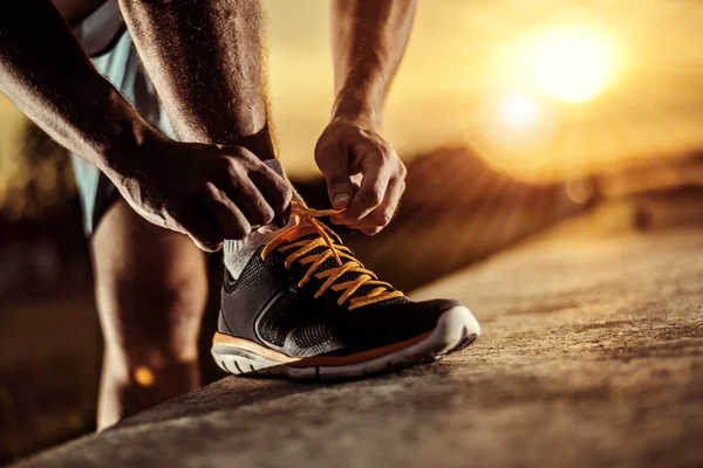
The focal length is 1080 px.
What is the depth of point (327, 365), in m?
1.12
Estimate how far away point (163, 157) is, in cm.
102.1
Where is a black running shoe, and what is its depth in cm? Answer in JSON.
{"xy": [327, 312], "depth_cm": 113.7}
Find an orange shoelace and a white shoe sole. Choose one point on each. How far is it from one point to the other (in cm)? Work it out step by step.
Orange shoelace: at (321, 257), depth ~ 117.8 cm
White shoe sole: at (411, 355), depth ~ 110.2 cm
Gap across the image ~ 13.6 cm
Depth gap = 117.8 - 110.2 = 7.6 cm
Straight-line distance = sqrt(gap across the image**2 + depth gap**2) = sqrt(13.6**2 + 7.6**2) = 15.6 cm
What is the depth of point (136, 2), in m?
1.19
